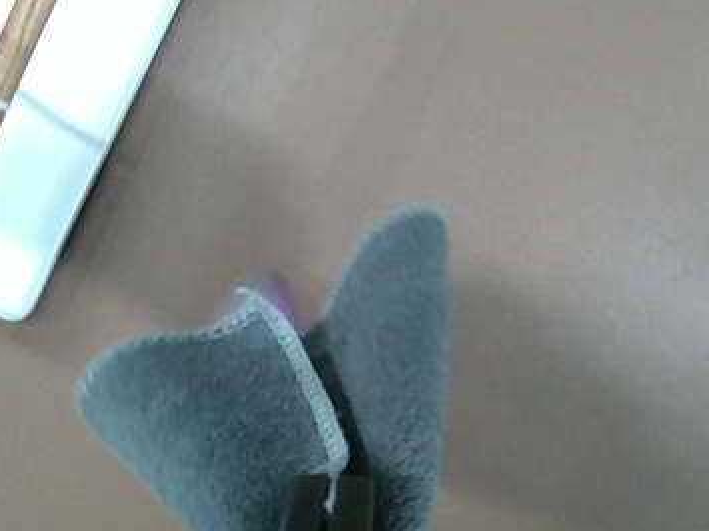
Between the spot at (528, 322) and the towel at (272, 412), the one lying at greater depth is the spot at (528, 322).
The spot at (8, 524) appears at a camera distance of 0.46m.
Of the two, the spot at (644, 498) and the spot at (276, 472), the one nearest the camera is the spot at (276, 472).
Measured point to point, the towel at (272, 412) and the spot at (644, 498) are 0.36m apart.
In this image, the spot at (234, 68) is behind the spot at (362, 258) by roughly 0.23m.
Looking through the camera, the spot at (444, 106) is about 0.43m away.
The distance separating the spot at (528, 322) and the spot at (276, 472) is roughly 0.30m.
